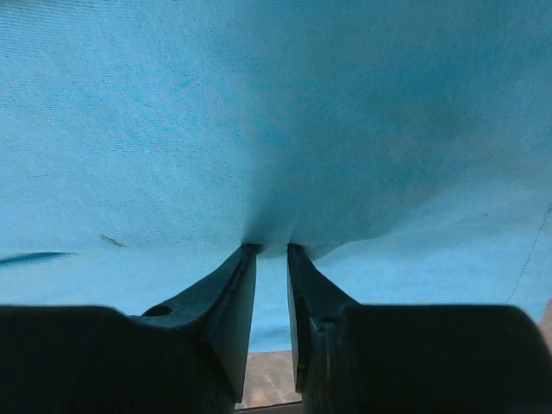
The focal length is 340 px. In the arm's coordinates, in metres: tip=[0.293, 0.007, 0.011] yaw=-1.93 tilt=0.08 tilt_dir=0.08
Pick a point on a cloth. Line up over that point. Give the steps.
Cloth: pixel (373, 134)
Spot straight below the gripper: (270, 247)
Gap right in the picture ≈ 0.035 m
Gap up in the picture ≈ 0.059 m
Picture right, in the arm's axes = (cos(yaw), sin(yaw)) = (cos(-1.93), sin(-1.93)) = (-0.352, -0.936)
Picture up, in the arm's axes = (-sin(yaw), cos(yaw)) = (0.936, -0.352)
Move = gap right × picture right + gap up × picture up = 0.035 × (-0.352, -0.936) + 0.059 × (0.936, -0.352) = (0.043, -0.054) m
Goal = tip + move = (0.293, 0.007) + (0.043, -0.054) = (0.336, -0.047) m
Distance to move = √(0.043² + (-0.054)²) = 0.069 m
Lined up before the move (within 0.02 m)? 0.069 ≥ 0.02, so no
